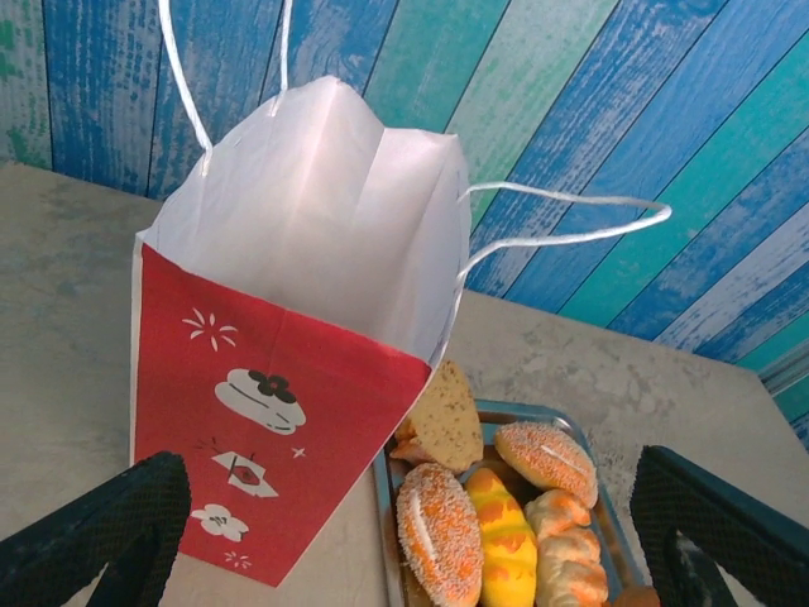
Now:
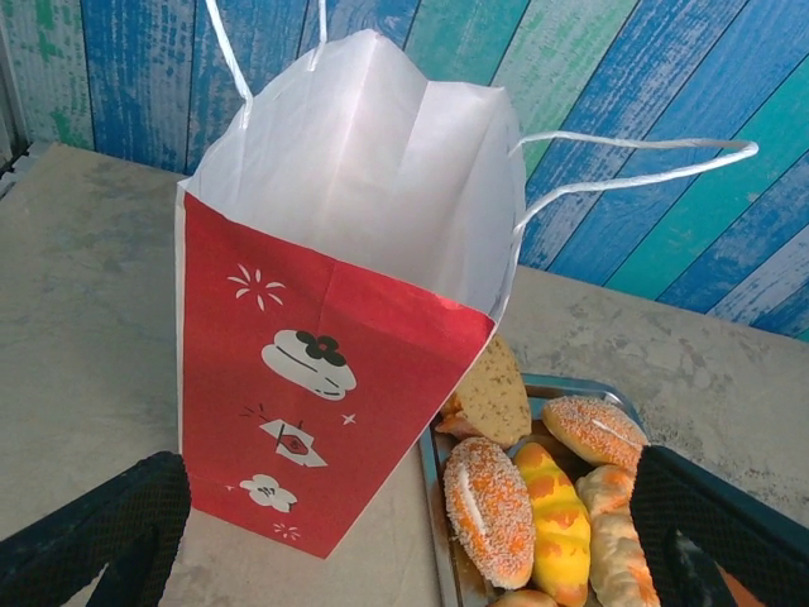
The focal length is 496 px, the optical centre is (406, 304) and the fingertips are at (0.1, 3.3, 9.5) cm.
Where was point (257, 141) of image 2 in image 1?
[216, 185]
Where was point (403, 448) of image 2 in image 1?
[351, 480]
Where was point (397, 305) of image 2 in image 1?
[343, 351]
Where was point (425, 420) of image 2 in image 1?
[371, 454]
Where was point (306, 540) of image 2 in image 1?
[257, 569]
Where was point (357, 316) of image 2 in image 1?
[306, 359]
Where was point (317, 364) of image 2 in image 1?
[269, 401]
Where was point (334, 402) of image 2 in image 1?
[285, 437]
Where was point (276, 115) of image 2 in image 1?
[236, 160]
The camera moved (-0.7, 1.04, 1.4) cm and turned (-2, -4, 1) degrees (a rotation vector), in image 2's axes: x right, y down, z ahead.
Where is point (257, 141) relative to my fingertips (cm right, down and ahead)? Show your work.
Match in image 1: (216, 185)
Lens distortion: small
With the camera's turn undone = (216, 185) rotated by (2, 4, -1) degrees = (251, 173)
Parallax in y = 173 - 141 = 32 px
Pixels from centre = 173 - 304 = -131 px
Depth = (focal length × move down - pixels from centre × move ahead) / parallax = (496 × 1.04 - (-131) × 1.4) / 32 = (515.84 - (-183.4)) / 32 = 699.24 / 32 = 21.9 cm
Right of the camera = (x - centre x) × depth / focal length = (257 - 406) × 21.9 / 496 = -6.6 cm
Down from the camera = (y - centre y) × depth / focal length = (141 - 304) × 21.9 / 496 = -7.2 cm
Offset = (right, down, depth) - fingertips = (-6.6, -7.2, 21.9) - (0.1, 3.3, 9.5) = (-6.7, -10.5, 12.4) cm
Between the fingers? no
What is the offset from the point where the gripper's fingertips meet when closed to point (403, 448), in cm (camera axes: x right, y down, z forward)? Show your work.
Match in image 1: (351, 480)
Lens distortion: small
With the camera's turn undone = (351, 480) rotated by (2, 4, -1) degrees = (389, 461)
Parallax in x = 389 - 403 = -14 px
Pixels from centre = 389 - 406 = -17 px
Depth = (focal length × move right - pixels from centre × move ahead) / parallax = (496 × (-0.7) - (-17) × 1.4) / (-14) = (-347.2 - (-23.8)) / (-14) = -323.4 / (-14) = 23.1 cm
Right of the camera = (x - centre x) × depth / focal length = (403 - 406) × 23.1 / 496 = -0.1 cm
Down from the camera = (y - centre y) × depth / focal length = (448 - 304) × 23.1 / 496 = 6.7 cm
Offset = (right, down, depth) - fingertips = (-0.1, 6.7, 23.1) - (0.1, 3.3, 9.5) = (-0.2, 3.4, 13.6) cm
Between the fingers? no
